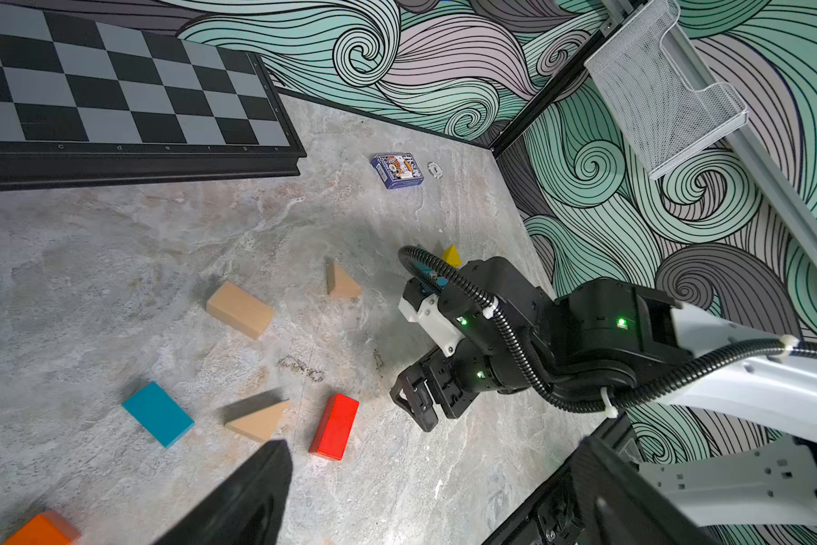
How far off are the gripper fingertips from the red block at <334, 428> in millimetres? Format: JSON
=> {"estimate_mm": 276}
